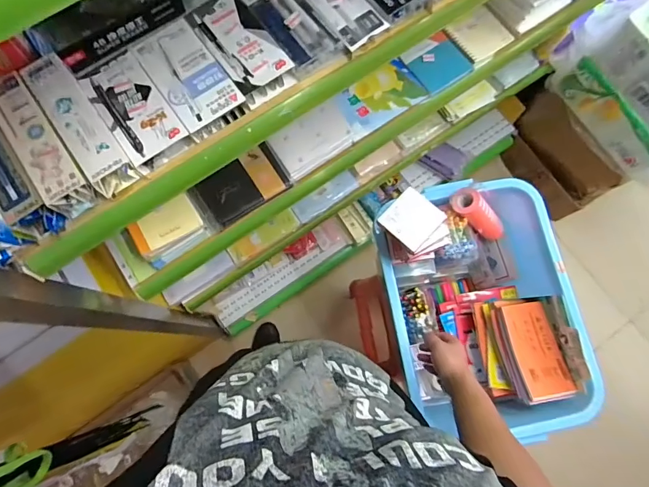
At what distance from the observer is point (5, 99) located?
474mm

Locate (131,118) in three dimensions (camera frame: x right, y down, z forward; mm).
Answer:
(-224, -145, 482)

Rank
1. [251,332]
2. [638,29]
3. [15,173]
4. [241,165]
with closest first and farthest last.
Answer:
[15,173]
[241,165]
[638,29]
[251,332]

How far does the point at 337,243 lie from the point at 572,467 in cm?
136.5

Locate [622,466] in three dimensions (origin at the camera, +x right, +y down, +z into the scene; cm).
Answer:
(114.4, 85.4, 159.3)

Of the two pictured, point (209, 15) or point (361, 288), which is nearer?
point (209, 15)

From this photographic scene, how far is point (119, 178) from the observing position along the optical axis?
1.524 ft

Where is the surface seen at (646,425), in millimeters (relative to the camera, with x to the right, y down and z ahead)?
(1197, 674, 1544)

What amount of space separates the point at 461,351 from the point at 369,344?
63.9cm

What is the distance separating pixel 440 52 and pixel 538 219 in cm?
39.2

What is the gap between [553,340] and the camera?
0.808 meters

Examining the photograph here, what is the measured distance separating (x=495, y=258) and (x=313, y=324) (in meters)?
0.732

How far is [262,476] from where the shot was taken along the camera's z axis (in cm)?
25.0

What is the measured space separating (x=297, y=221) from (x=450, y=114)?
49.7cm

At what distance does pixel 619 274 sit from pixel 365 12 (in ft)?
4.747

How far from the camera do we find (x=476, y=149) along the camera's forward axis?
4.932 ft

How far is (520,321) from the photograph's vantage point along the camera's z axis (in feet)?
2.719

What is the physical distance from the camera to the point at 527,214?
0.849 metres

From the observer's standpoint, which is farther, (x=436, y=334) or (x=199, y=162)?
(x=436, y=334)

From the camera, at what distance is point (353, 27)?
0.522 m

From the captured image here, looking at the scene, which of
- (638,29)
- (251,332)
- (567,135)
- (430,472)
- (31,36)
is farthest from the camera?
(251,332)

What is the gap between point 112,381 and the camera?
1.156m

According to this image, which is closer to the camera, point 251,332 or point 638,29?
point 638,29
